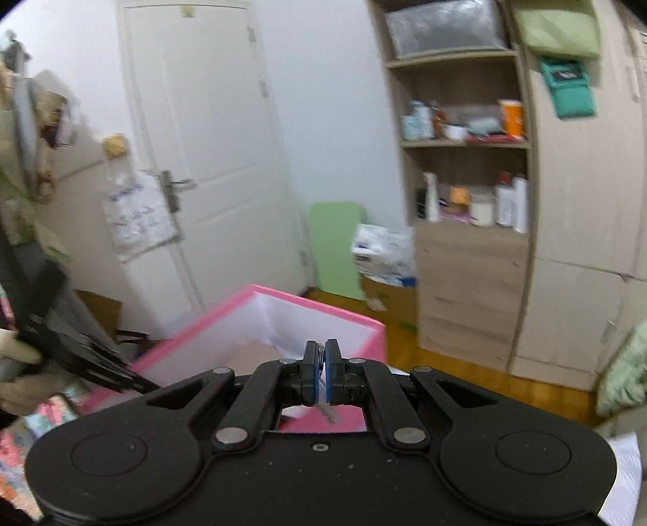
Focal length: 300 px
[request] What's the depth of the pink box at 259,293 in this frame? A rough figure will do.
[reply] About 16 inches
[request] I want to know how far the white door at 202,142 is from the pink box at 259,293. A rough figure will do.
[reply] About 48 inches
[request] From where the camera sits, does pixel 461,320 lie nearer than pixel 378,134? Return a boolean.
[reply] True
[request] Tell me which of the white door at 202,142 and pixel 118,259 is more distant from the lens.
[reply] The white door at 202,142
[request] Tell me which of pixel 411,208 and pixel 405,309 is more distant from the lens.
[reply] Pixel 405,309
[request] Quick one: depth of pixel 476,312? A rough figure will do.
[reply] About 43 inches
